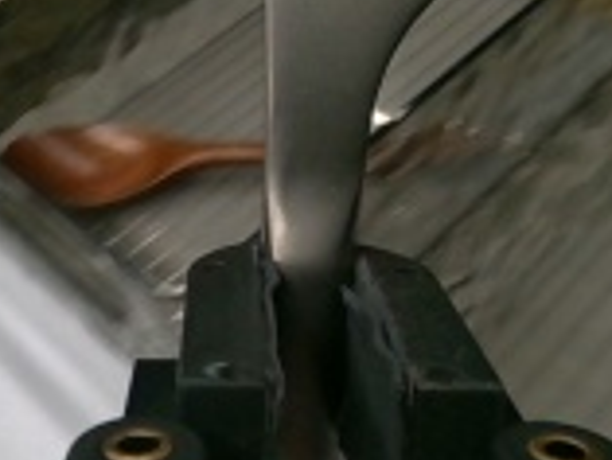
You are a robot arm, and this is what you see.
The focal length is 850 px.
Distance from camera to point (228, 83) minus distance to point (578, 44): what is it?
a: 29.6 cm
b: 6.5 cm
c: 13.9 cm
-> b
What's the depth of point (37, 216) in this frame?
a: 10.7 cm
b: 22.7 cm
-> b
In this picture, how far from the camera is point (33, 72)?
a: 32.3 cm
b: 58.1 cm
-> a
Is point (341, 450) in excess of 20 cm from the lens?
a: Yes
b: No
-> b
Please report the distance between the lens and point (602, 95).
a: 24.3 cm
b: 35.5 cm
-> a
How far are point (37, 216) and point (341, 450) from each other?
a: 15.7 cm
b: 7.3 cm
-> a
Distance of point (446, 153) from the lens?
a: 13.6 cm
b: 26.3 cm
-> b
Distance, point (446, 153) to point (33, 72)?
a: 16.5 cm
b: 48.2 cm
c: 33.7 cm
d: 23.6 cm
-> a
